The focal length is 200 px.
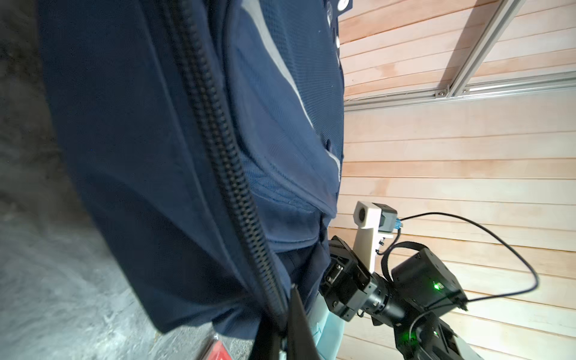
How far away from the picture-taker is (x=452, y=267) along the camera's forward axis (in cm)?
63.9

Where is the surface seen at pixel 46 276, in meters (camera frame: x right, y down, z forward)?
(-0.103, 0.037, 0.088)

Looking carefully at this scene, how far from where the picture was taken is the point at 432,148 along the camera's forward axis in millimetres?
697

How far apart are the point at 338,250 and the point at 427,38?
0.57m

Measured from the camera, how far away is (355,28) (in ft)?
1.64

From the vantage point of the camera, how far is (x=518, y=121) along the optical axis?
24.35 inches

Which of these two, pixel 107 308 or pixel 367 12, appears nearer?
pixel 107 308

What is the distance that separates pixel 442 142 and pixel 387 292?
0.62m

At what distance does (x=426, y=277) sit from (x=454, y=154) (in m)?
0.59

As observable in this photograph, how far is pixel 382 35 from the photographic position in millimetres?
512

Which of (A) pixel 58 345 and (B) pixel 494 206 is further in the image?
(B) pixel 494 206

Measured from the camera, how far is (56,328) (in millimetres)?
91

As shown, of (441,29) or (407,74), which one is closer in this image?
(441,29)

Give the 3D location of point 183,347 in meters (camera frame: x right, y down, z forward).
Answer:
(-0.077, 0.118, 0.155)

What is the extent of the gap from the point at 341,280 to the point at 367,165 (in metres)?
0.58

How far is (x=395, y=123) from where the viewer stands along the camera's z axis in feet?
2.46

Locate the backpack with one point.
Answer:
[140, 156]

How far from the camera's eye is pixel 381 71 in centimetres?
63.2
